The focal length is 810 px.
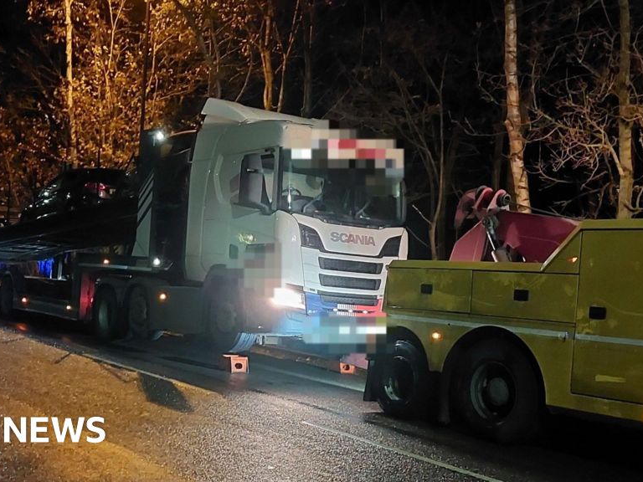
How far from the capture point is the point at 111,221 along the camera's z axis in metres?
13.9

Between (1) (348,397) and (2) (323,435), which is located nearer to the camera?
(2) (323,435)

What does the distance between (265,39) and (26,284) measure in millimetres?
8567

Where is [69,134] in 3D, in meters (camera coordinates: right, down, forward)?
(-7.70, -3.27, 24.60)

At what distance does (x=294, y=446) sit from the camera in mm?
6786

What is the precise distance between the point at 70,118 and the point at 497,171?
12.6m

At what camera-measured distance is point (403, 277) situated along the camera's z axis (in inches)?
341

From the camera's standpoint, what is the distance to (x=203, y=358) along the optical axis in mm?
12299

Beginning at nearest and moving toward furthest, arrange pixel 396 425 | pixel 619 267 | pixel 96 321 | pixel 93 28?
pixel 619 267
pixel 396 425
pixel 96 321
pixel 93 28

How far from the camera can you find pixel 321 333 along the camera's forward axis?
34.1 feet

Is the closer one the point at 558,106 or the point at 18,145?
the point at 558,106

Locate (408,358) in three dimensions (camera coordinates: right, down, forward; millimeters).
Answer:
(900, 1224, 8518)

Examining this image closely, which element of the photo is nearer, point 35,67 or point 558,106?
point 558,106

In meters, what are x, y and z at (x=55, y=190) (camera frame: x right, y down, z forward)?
(-5.52, -1.05, 16.67)

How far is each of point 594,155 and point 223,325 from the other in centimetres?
738

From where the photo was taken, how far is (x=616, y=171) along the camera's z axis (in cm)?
1814

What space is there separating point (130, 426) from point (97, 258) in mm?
7441

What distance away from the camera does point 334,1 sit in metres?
20.7

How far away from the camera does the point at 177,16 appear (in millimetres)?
21923

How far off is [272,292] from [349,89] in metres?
11.8

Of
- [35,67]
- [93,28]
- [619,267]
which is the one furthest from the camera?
[35,67]

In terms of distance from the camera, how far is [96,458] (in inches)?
241

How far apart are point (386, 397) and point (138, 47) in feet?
60.8
